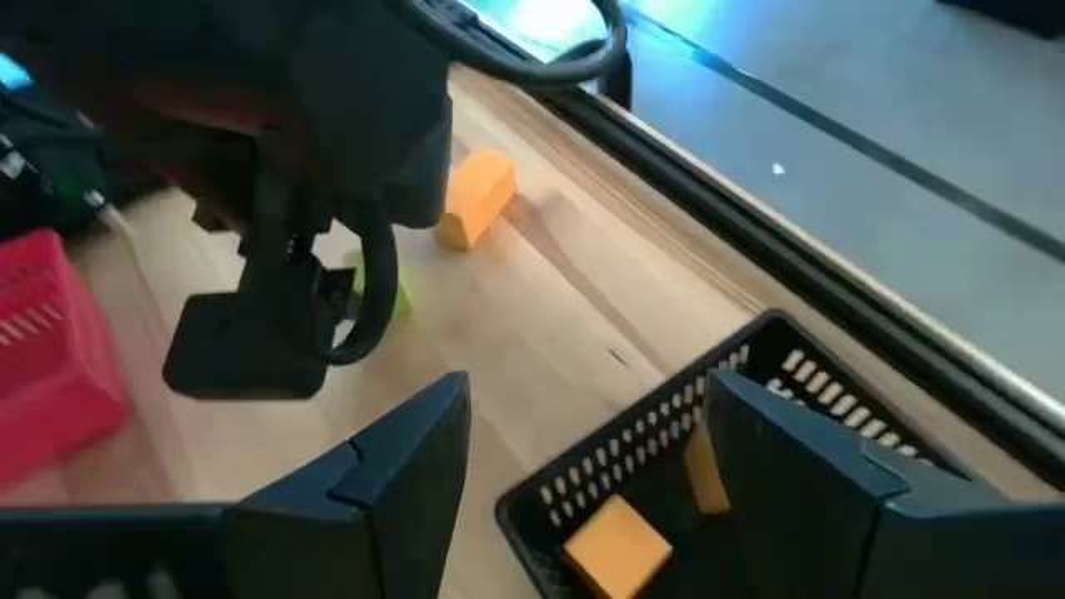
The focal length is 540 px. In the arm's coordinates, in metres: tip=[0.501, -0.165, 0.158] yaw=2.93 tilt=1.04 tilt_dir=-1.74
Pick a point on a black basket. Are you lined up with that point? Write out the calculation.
Black basket: pixel (668, 423)
Spot straight below the gripper: (596, 554)
Gap right in the image ≈ 0.036 m
Gap up in the image ≈ 0.056 m
Image right, in the arm's axes = (cos(yaw), sin(yaw)) = (cos(2.93), sin(2.93)) = (-0.978, 0.210)
Image up, in the arm's axes = (-sin(yaw), cos(yaw)) = (-0.210, -0.978)
Move = gap right × image right + gap up × image up = 0.036 × (-0.978, 0.210) + 0.056 × (-0.210, -0.978) = (-0.047, -0.047) m
Goal = tip + move = (0.501, -0.165) + (-0.047, -0.047) = (0.454, -0.212) m
Distance to move = √((-0.047)² + (-0.047)²) = 0.066 m
Lined up (within 0.02 m)? 0.066 ≥ 0.02, so no
